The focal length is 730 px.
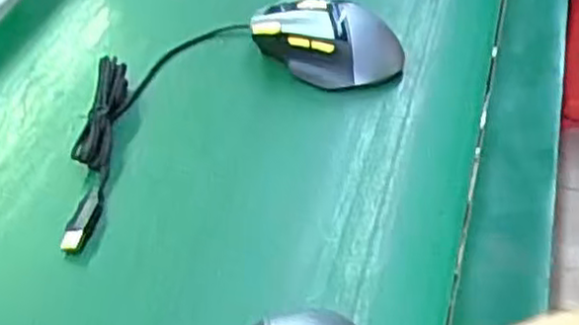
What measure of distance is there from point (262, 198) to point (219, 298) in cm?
7.2

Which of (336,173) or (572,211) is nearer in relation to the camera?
(336,173)

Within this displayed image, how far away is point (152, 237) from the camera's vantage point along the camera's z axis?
0.448 metres

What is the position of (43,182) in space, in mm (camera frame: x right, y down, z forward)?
(-157, 13, 469)

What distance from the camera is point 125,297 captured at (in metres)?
0.419

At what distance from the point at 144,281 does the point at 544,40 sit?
1.200ft

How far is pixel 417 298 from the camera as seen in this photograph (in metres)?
0.423

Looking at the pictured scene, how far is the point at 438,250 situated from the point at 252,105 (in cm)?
16.9

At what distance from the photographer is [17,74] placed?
1.813ft

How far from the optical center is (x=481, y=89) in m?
0.586

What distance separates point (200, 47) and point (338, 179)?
176 millimetres

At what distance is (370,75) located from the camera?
535mm

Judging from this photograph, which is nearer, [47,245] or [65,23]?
[47,245]

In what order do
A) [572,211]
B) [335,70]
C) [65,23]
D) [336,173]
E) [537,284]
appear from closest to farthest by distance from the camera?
[537,284] < [336,173] < [335,70] < [65,23] < [572,211]

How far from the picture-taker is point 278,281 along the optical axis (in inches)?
16.47

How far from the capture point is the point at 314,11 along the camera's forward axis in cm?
53.3

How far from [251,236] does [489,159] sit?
0.539 ft

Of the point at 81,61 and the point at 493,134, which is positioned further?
the point at 81,61

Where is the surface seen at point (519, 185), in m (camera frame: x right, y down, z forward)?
(0.145, 0.014, 0.456)

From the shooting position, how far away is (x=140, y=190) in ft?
1.543

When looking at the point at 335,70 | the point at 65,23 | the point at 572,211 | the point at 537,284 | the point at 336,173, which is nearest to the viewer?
the point at 537,284

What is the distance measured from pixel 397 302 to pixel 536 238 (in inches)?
3.65

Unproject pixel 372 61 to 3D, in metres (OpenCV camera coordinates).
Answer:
(0.061, -0.074, 0.536)
